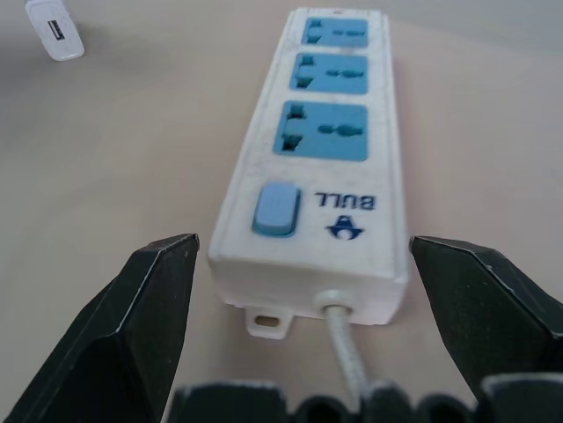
- Which is nearer to the camera, would you say: the charger or the strip?
- the strip
- Tell me the width of the strip in the real world. Give it in inches.
- roughly 2.6 inches
- Length of the straight line joining the strip and the charger? Give it in inches.
- roughly 8.5 inches
